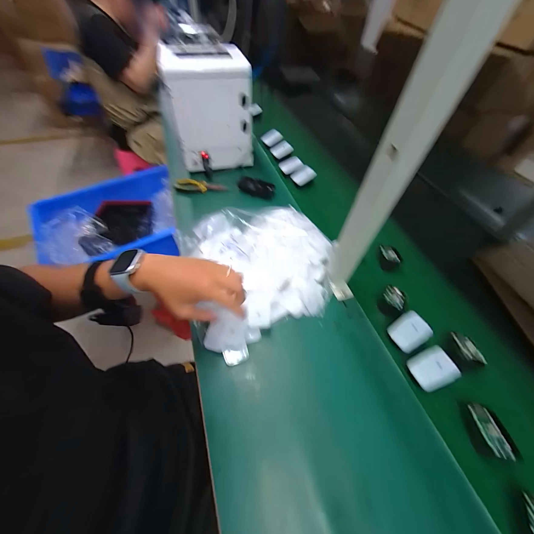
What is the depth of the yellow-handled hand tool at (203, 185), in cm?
70.2
